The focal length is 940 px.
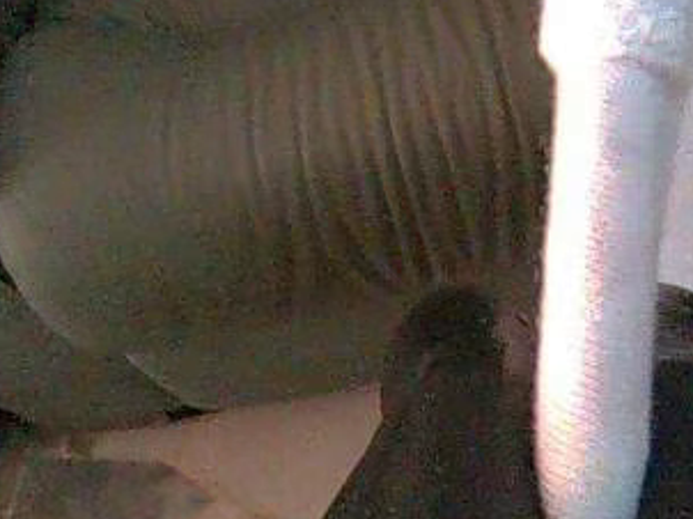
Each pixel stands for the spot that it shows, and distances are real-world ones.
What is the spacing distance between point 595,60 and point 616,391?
0.92 inches

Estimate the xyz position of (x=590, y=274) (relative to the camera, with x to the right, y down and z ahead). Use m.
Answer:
(0.017, 0.001, 0.062)

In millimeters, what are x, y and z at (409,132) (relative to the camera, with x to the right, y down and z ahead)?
(42, -83, 609)

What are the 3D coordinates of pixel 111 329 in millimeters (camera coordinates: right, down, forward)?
(-170, 52, 707)

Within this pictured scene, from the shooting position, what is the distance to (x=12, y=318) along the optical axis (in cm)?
72.9

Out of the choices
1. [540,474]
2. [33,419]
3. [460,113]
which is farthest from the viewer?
[33,419]

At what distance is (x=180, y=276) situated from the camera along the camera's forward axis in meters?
0.67

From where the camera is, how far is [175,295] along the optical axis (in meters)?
0.68

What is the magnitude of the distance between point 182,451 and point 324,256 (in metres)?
0.37

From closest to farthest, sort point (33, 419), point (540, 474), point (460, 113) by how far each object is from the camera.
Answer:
point (540, 474), point (460, 113), point (33, 419)

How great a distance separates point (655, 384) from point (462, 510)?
0.02 metres

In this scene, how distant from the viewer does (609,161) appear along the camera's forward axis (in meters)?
0.06

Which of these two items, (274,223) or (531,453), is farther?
(274,223)

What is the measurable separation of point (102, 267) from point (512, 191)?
0.944 feet

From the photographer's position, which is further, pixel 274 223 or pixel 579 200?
pixel 274 223

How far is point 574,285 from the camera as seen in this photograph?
2.46 inches

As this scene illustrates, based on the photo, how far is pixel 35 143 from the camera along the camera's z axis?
67.2 centimetres

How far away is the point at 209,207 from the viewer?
0.64 meters

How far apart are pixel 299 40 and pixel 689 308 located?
61.8 centimetres

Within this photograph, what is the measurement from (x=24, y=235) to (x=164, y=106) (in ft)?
0.42

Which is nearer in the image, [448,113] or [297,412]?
[448,113]

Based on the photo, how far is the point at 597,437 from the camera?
60 mm

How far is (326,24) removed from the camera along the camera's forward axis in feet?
2.24
